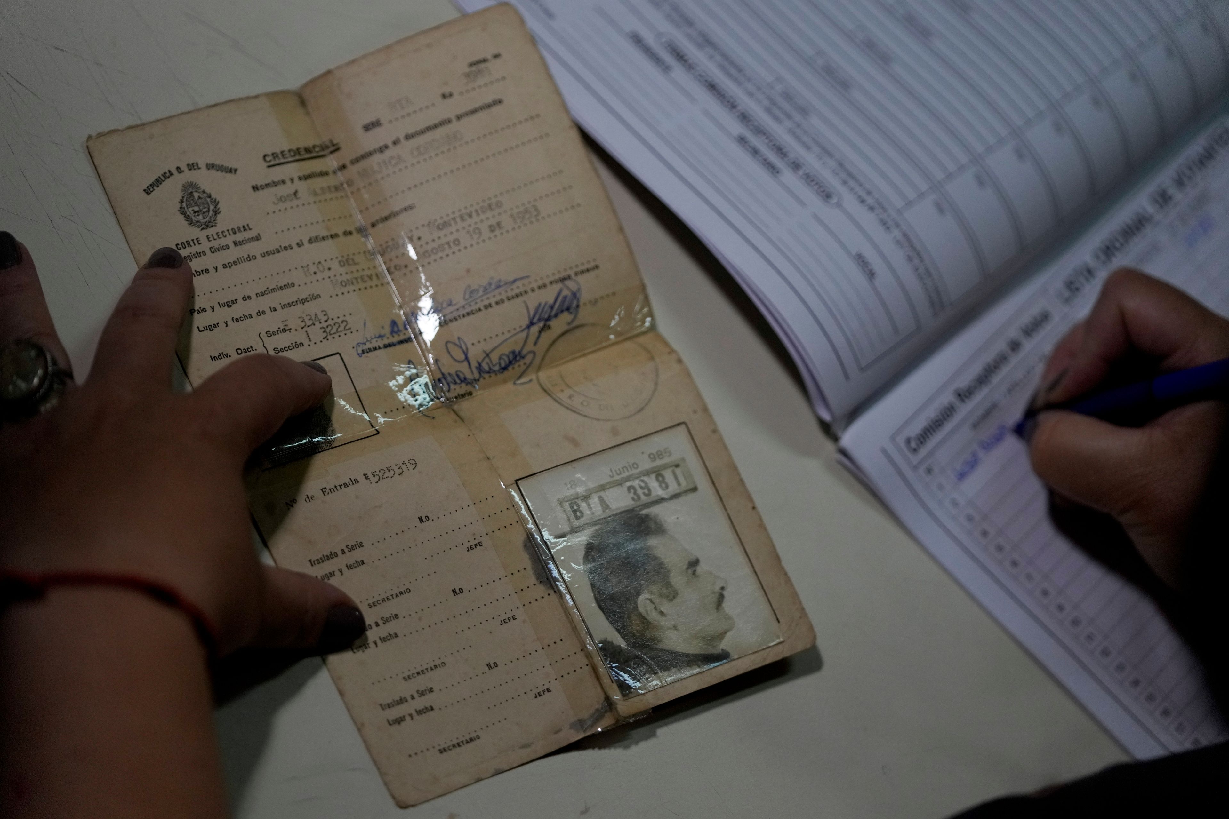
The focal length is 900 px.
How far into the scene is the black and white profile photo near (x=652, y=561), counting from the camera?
It's 23.6cm away.

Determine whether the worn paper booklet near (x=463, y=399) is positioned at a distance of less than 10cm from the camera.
no

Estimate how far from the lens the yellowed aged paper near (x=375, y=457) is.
23.1cm or so.

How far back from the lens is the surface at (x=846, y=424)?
Somewhere near 26.6cm.

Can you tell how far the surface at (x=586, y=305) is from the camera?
25.3cm.

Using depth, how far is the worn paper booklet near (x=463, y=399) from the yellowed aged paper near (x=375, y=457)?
approx 2.8cm

